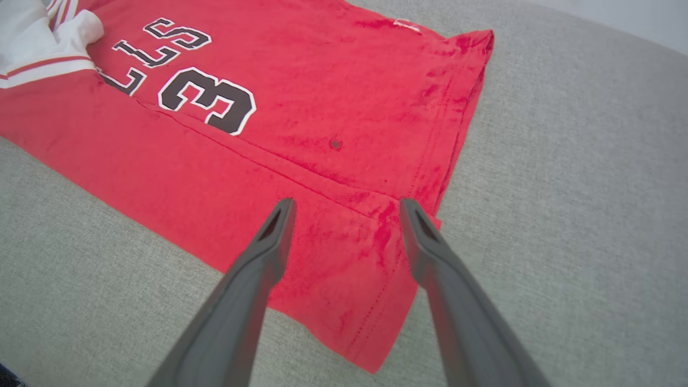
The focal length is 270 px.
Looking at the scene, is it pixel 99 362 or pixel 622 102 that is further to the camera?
pixel 622 102

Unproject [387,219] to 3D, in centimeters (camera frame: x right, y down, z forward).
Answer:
(2.8, 1.8, 16.6)

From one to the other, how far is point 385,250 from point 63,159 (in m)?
0.25

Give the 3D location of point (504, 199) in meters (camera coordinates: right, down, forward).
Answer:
(0.111, 0.006, 0.178)

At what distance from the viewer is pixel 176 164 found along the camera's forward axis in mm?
184

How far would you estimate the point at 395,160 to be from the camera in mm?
185

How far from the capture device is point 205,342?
57 millimetres

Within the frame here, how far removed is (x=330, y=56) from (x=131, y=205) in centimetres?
18.9

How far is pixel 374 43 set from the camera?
0.23 m

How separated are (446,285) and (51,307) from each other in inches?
9.79

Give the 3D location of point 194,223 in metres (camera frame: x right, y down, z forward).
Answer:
(-0.098, 0.022, 0.173)

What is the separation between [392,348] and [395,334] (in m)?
0.01

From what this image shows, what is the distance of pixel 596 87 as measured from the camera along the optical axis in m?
0.22

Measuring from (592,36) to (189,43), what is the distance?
0.39m

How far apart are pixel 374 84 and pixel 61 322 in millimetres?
278

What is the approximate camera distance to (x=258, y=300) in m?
0.07

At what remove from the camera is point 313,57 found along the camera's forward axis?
22.3 cm

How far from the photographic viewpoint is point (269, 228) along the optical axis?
9.1 centimetres

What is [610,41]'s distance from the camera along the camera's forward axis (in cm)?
25.1

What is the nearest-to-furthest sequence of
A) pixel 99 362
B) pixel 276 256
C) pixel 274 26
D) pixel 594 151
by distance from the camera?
pixel 276 256
pixel 99 362
pixel 594 151
pixel 274 26

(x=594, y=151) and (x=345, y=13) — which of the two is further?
(x=345, y=13)

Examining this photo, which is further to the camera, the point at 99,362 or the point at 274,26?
the point at 274,26

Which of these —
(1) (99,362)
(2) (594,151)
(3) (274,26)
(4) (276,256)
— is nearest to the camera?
(4) (276,256)
